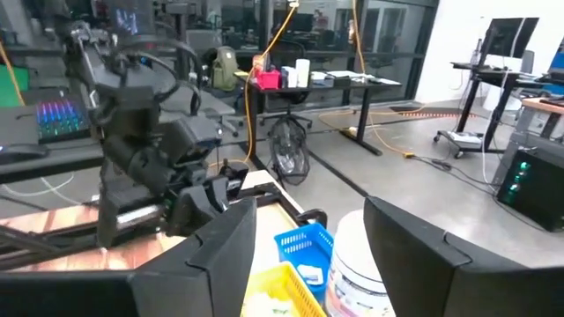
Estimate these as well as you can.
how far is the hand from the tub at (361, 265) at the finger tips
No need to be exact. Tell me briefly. My estimate: 28 cm.
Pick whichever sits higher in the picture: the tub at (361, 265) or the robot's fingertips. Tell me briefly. The robot's fingertips are higher in the picture.
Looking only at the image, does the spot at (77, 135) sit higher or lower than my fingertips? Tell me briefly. In the image, the spot at (77, 135) appears higher than the fingertips.
